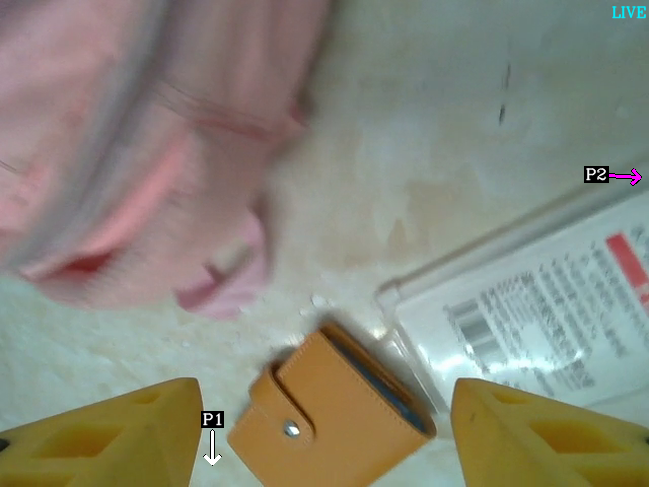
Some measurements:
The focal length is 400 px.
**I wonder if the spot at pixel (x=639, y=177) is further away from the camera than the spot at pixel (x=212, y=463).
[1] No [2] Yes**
[1] No

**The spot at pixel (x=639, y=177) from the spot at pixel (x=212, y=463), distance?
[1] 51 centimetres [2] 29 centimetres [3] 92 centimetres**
[2] 29 centimetres

